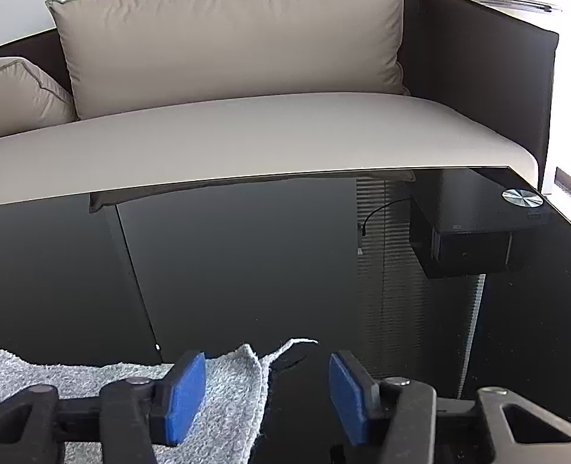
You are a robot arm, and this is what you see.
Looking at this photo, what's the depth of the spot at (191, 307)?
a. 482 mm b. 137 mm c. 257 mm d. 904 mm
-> c
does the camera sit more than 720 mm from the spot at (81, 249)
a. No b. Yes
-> a
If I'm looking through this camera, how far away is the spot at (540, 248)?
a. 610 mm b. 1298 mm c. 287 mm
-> c
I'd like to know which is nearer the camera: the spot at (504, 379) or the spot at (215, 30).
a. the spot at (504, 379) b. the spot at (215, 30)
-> a
